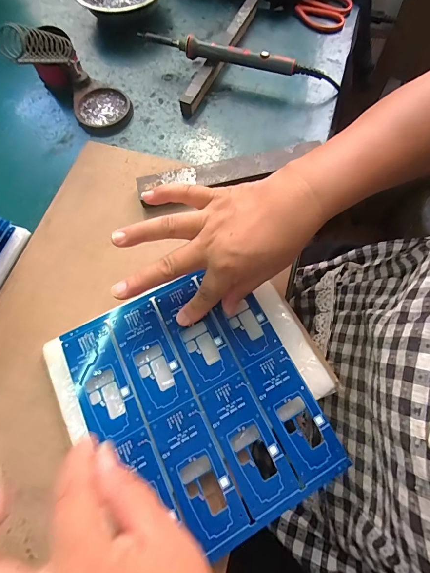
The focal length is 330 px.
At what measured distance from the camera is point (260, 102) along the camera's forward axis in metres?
0.403

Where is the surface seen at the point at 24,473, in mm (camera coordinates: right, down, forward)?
(-146, 142, 291)

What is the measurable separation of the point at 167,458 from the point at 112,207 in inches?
9.50

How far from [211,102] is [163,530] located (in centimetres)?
41.2

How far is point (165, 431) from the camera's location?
0.891ft

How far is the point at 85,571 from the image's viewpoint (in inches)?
6.21

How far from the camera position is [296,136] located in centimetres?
37.8

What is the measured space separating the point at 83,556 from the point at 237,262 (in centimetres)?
16.9

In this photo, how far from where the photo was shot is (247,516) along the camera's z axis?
25.2cm

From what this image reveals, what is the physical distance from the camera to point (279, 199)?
235mm

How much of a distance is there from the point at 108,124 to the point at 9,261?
191mm

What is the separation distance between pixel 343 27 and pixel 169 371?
49.1cm

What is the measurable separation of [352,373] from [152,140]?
328 millimetres

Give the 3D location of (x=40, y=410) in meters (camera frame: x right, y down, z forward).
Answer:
(-0.144, 0.100, 0.307)

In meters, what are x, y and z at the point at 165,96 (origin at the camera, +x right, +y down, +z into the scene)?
(-0.063, -0.245, 0.405)

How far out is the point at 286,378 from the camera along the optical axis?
276 mm

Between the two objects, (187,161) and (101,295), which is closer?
(101,295)

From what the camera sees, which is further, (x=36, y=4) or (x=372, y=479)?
(x=36, y=4)

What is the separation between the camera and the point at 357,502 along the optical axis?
0.266 metres

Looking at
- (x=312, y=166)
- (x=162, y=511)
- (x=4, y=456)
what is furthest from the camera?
(x=4, y=456)

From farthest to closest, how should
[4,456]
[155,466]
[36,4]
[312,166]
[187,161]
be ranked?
[36,4] → [187,161] → [4,456] → [155,466] → [312,166]

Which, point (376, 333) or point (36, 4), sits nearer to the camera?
point (376, 333)

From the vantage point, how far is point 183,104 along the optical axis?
38.3 cm
